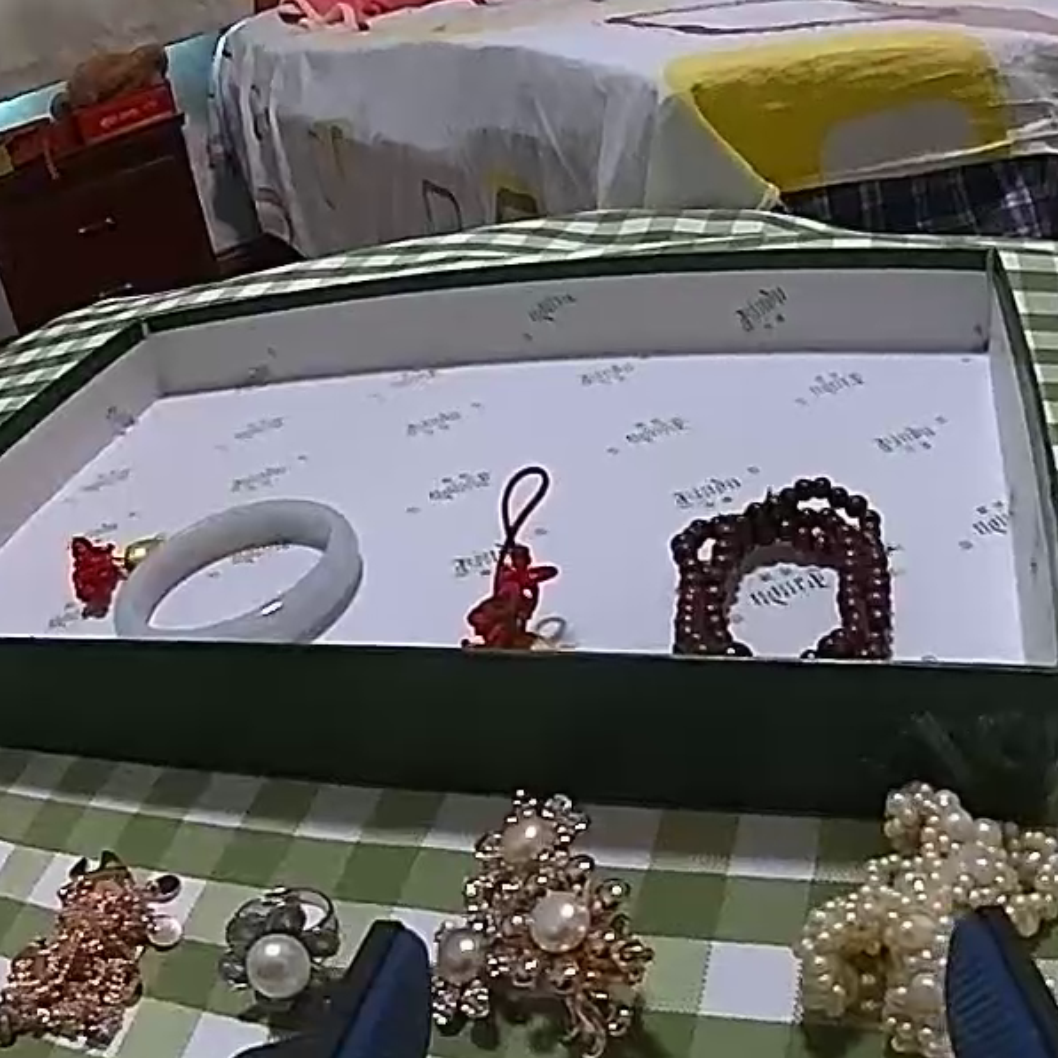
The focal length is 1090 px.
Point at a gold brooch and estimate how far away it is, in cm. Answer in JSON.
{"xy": [535, 932], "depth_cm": 16.0}
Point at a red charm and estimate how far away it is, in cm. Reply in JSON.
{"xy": [515, 565], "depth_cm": 23.1}
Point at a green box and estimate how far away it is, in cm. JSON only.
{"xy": [721, 332], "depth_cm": 35.3}
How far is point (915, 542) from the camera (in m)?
0.256
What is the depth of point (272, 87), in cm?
148.5
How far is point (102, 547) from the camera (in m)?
0.281
